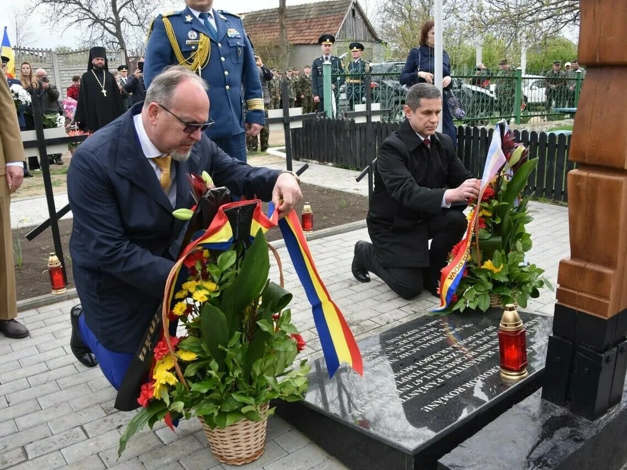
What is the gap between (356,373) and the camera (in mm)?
3006

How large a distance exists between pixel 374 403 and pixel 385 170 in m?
2.02

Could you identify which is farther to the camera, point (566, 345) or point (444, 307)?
point (444, 307)

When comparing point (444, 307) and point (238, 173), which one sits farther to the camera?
point (444, 307)

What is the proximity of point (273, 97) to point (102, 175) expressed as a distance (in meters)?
12.5

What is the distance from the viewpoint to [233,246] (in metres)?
2.52

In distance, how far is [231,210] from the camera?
7.89 feet

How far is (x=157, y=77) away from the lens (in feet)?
8.64

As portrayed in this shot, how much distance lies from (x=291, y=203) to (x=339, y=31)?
35.2 meters

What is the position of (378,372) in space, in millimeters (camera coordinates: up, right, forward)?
(-670, 314, 3014)

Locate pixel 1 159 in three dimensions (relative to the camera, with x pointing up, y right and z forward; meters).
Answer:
(0.48, -1.96, 3.90)

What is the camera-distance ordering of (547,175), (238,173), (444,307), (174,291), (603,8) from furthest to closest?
1. (547,175)
2. (444,307)
3. (238,173)
4. (174,291)
5. (603,8)

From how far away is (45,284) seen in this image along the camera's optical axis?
5223 mm

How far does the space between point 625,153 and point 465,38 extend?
57.9ft

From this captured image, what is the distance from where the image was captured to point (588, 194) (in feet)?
7.85

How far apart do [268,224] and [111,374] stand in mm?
1121

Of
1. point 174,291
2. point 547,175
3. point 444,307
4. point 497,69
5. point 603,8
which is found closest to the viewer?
point 603,8

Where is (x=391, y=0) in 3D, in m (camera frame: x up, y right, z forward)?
(10.39, 3.46, 27.50)

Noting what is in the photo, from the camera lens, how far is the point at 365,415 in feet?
8.64

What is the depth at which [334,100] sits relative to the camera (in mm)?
13977

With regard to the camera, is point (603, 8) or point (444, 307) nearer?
point (603, 8)

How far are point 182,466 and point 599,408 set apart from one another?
174 centimetres

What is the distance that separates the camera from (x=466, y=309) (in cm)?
390
